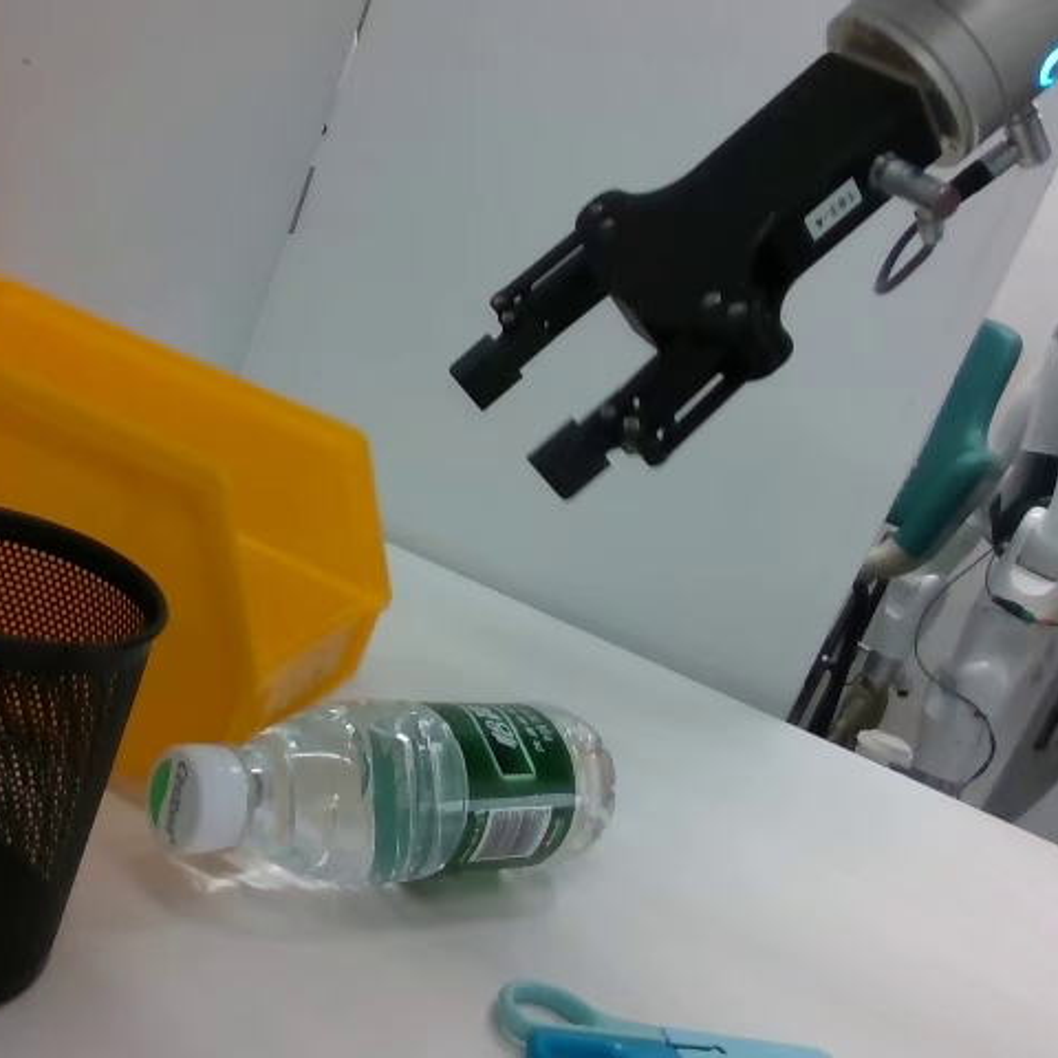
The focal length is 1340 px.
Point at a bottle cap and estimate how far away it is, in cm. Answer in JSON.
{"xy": [197, 799], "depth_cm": 37.7}
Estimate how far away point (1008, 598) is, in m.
1.695
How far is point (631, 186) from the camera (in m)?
0.790
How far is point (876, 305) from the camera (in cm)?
75.6
